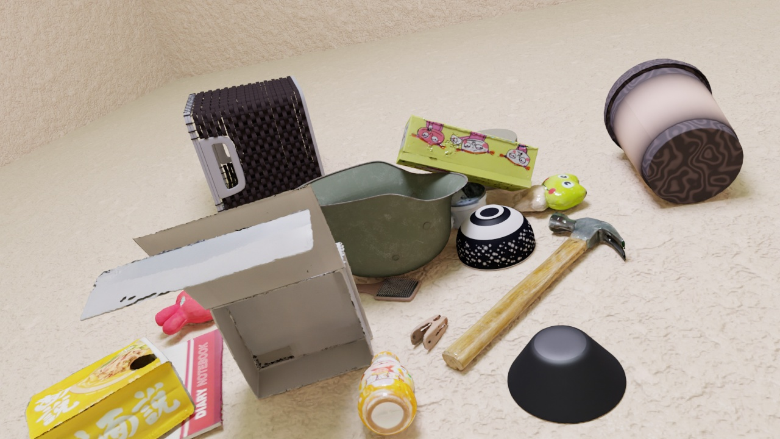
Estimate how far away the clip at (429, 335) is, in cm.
72.5
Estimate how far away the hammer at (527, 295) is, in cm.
74.1
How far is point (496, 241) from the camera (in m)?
0.82
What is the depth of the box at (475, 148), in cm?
94.8
